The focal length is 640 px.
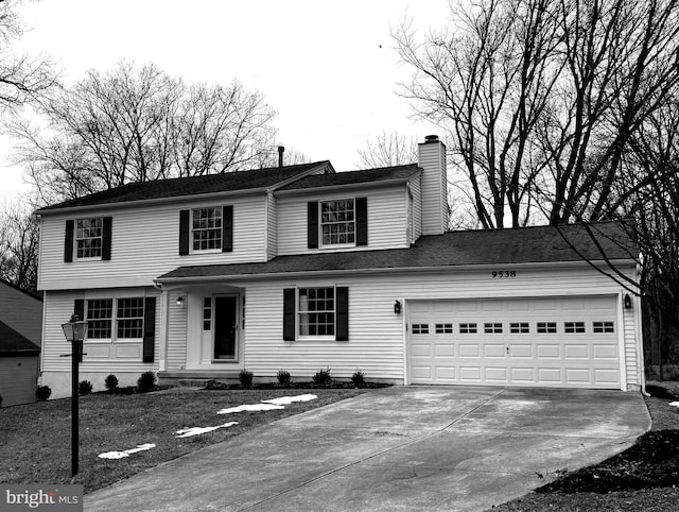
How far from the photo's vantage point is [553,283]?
47.7 feet

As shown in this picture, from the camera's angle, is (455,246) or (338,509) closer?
(338,509)

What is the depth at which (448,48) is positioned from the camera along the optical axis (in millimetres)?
26625

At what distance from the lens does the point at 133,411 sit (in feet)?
42.3

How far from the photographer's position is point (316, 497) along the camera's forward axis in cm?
655

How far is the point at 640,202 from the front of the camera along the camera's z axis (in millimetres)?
5781

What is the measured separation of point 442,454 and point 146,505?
142 inches

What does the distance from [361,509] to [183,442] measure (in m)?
4.42

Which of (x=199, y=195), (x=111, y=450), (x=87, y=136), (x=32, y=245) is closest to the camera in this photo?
(x=111, y=450)

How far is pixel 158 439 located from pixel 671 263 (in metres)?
7.70

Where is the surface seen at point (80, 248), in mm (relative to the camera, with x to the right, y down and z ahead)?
(-8291, -254, 20562)

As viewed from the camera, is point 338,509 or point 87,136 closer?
point 338,509

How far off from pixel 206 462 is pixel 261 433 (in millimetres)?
1694

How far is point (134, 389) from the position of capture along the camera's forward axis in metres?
17.3

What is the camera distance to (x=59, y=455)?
9.43 meters

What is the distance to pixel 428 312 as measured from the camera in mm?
15758

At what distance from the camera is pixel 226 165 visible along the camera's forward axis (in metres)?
34.3

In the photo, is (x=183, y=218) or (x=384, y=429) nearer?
(x=384, y=429)

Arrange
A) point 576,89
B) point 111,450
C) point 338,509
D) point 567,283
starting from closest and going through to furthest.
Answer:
point 338,509
point 111,450
point 567,283
point 576,89

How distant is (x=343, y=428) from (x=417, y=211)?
9.78 m

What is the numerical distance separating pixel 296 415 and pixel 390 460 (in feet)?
12.5

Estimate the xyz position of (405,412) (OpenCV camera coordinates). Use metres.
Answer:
(1.18, 2.77, 11.41)

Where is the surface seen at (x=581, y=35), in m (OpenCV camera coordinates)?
(8.66, -7.86, 22.97)
